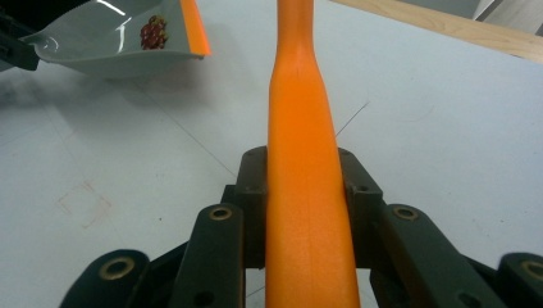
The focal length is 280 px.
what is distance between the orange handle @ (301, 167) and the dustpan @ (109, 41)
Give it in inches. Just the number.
13.0

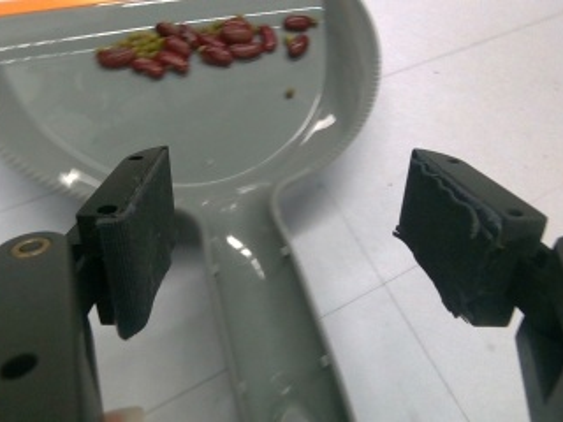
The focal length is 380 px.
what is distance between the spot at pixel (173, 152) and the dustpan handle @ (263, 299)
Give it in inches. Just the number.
3.0

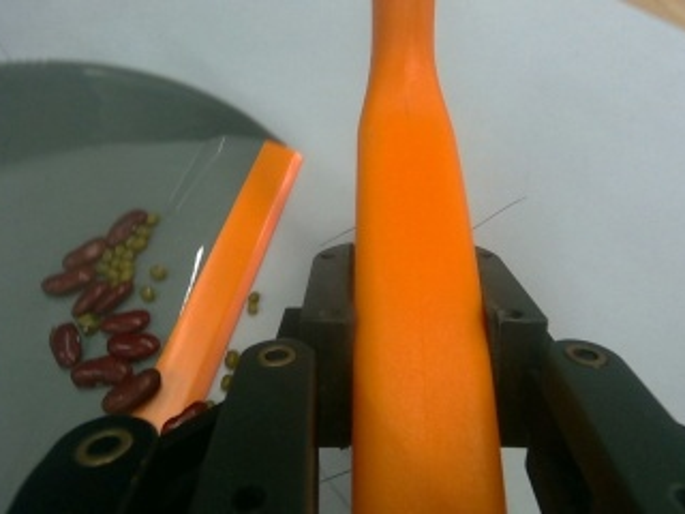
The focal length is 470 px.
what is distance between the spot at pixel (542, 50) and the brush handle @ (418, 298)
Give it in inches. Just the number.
8.7

